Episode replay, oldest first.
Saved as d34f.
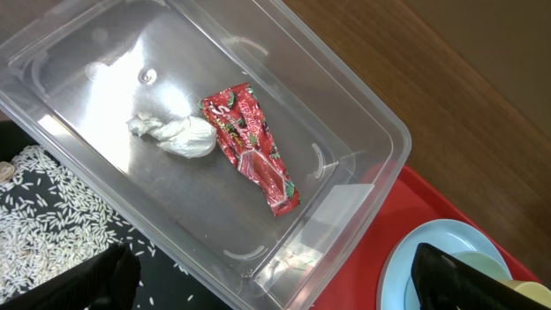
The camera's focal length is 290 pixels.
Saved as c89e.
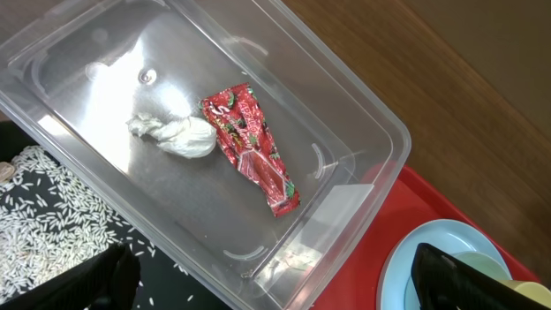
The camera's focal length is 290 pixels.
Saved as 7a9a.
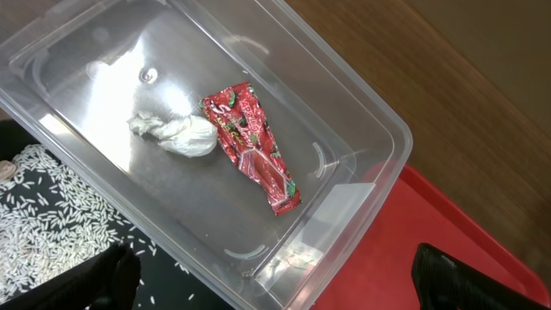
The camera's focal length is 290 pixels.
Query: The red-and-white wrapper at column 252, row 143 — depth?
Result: About 28 cm.
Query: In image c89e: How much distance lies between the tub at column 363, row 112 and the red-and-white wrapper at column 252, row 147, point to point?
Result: roughly 11 cm
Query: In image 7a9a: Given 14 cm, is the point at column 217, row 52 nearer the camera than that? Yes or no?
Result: no
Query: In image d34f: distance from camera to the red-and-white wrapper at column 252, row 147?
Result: Somewhere near 28 cm.
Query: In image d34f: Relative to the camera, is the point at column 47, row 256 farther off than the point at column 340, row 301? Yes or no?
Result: no
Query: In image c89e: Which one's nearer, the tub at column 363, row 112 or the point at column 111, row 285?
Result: The point at column 111, row 285 is nearer.
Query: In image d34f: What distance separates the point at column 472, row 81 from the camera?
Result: Around 42 cm.
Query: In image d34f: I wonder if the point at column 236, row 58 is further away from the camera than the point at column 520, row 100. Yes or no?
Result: no
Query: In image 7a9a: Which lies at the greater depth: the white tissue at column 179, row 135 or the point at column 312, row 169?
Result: I'd go with the point at column 312, row 169.
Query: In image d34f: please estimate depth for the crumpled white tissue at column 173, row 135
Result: Depth: 25 cm.
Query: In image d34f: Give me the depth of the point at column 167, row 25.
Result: The depth is 30 cm.
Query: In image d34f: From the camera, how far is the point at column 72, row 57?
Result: Approximately 27 cm.
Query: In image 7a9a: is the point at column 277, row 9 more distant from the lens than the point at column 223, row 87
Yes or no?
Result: no
